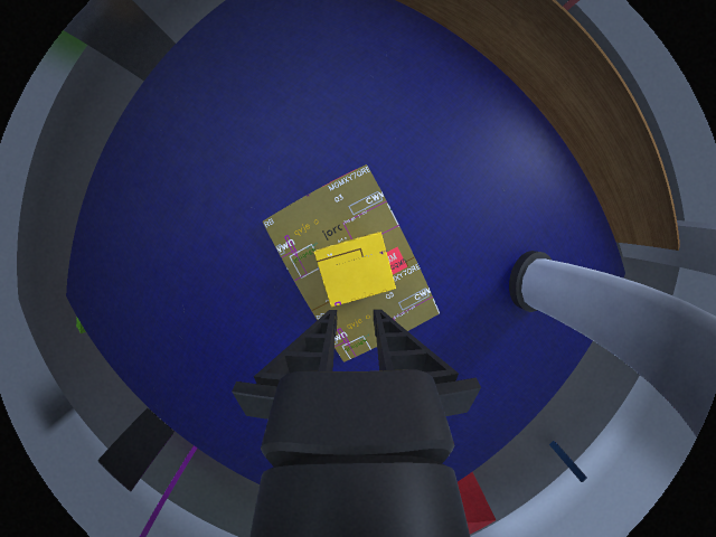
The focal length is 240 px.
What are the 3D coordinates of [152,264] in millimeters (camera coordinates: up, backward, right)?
(6, -265, -314)

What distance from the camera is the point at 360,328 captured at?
27.7 cm

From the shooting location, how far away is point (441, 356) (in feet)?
0.992

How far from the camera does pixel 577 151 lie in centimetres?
31.5

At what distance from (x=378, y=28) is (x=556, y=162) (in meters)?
0.354

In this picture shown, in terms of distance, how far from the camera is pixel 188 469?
120.0 centimetres

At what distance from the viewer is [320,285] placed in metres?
0.267

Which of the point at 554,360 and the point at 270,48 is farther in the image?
the point at 554,360

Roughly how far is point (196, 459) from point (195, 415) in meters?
1.875

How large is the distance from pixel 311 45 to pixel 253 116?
14.2 centimetres

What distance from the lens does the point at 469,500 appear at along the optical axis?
863mm

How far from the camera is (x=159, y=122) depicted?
9.05 inches

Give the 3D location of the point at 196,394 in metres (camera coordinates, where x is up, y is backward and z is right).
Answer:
(-0.219, -0.301, -0.281)

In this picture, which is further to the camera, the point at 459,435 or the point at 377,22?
the point at 459,435

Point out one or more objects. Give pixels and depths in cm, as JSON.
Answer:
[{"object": "book", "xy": [338, 223], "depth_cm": 25.7}, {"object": "box", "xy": [355, 269], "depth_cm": 23.5}]

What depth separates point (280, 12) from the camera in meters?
0.208

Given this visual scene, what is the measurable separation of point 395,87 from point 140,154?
0.409 meters

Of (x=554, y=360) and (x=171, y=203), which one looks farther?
(x=554, y=360)
